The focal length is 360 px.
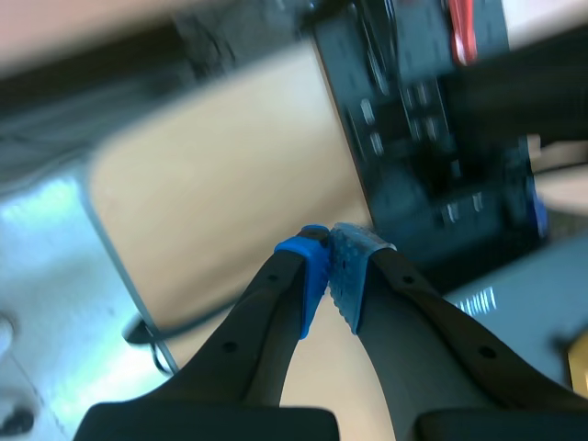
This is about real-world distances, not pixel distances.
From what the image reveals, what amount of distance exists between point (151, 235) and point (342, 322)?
0.211 meters

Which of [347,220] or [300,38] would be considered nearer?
[300,38]

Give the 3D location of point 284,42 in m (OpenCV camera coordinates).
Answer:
(-0.011, -0.167, 0.325)

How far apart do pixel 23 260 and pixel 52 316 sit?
0.550 feet

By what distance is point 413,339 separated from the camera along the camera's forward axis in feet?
0.267

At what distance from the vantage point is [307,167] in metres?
0.342

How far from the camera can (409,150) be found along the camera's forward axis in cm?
35.3

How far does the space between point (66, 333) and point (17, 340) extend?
0.391ft

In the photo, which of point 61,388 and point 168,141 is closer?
point 168,141

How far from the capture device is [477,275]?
334 millimetres

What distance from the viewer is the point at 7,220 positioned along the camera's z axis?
0.898 meters

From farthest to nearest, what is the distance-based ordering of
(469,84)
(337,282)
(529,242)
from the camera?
(529,242)
(469,84)
(337,282)

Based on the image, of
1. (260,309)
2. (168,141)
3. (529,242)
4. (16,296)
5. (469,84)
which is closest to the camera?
(260,309)

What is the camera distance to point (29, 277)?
36.80 inches

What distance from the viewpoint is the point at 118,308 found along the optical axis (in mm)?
996

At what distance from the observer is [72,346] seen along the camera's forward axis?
99.0cm

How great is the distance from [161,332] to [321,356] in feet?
0.546

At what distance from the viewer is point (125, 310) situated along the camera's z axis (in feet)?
3.284

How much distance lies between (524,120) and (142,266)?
319 millimetres

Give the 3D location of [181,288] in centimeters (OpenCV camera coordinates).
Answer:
(-10.8, 5.7, 33.7)

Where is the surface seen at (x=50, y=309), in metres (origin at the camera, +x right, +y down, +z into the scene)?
(-0.661, 0.220, 0.960)

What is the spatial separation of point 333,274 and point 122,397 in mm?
1167
